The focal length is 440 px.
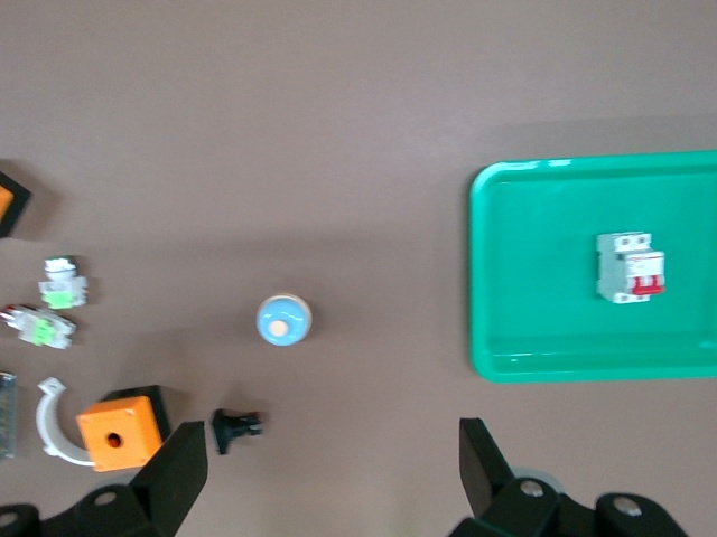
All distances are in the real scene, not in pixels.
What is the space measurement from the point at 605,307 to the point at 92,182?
649 mm

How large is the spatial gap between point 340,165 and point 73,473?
578 millimetres

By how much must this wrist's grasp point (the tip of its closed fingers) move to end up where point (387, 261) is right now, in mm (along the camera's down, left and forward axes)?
(-71, -42, 369)

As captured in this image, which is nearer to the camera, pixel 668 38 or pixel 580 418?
pixel 668 38

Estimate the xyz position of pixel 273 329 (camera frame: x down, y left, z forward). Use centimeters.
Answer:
(7.0, 10.4, 51.5)

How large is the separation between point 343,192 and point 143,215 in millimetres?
249

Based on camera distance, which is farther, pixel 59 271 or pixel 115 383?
pixel 115 383

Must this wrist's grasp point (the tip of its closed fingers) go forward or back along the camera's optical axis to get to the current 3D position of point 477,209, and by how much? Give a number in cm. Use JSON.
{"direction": "forward", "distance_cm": 32.8}

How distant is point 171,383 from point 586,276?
54.9 cm

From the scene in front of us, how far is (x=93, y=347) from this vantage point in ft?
1.877

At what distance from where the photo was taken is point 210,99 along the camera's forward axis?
502 mm

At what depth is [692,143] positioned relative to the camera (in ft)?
1.606

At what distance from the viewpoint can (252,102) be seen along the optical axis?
1.642ft

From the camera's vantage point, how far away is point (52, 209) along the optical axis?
1.760 ft

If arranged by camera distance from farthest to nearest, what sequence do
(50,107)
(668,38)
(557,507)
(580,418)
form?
(580,418) > (50,107) > (668,38) > (557,507)

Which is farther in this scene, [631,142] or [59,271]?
[59,271]

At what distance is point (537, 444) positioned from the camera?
0.573 m

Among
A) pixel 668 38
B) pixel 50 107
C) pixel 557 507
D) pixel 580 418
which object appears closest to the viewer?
pixel 557 507

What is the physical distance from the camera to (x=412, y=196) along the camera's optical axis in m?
0.515

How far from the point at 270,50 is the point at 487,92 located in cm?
25.1

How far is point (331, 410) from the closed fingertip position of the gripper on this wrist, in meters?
0.432

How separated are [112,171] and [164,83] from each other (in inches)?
4.89

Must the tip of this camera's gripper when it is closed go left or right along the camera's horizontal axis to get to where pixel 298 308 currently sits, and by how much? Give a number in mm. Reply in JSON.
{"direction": "left", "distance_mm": 65}

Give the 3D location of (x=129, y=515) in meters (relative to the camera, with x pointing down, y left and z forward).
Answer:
(0.055, 0.052, 0.096)

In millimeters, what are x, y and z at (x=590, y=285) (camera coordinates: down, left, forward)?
(19, -281, 526)

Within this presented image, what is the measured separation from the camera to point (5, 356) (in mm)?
581

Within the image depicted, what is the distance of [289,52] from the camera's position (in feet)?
1.600
